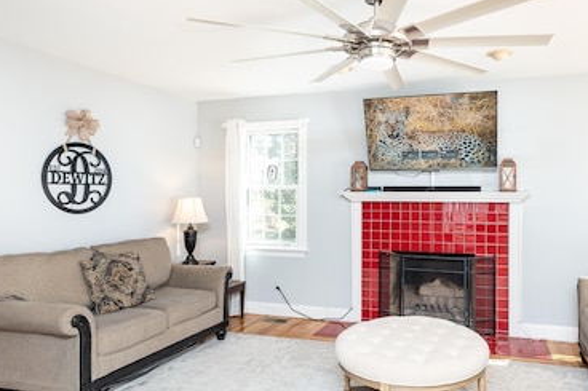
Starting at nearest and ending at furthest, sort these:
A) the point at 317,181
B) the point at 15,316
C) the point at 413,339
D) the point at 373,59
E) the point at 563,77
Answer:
1. the point at 373,59
2. the point at 413,339
3. the point at 15,316
4. the point at 563,77
5. the point at 317,181

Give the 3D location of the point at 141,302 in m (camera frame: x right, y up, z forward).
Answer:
(-1.14, -0.84, 3.60)

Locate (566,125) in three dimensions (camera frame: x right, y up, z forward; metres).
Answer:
(2.48, 0.64, 3.44)

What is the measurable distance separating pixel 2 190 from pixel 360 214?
2.84 meters

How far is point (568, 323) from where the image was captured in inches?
135

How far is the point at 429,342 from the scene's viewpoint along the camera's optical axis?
241 cm

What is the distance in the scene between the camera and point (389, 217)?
13.6 ft

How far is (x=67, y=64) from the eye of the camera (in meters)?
3.86

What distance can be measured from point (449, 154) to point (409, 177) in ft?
1.59

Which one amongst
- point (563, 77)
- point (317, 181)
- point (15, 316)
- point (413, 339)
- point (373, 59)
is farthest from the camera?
point (317, 181)

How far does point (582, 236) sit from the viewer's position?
3381 millimetres

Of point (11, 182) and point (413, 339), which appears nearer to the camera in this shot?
point (413, 339)

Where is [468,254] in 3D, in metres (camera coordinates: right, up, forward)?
(1.69, -0.57, 3.80)

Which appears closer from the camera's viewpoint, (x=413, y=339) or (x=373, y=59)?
(x=373, y=59)

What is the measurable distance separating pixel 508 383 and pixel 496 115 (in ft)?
7.29

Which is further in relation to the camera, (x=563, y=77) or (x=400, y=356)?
(x=563, y=77)

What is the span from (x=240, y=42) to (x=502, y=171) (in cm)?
247

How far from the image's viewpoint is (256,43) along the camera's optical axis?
309 cm

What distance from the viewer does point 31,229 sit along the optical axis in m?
3.61

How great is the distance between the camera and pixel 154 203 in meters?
4.66

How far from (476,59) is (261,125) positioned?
245cm

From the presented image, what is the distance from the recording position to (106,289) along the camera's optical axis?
11.3 ft

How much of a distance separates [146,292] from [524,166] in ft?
11.3
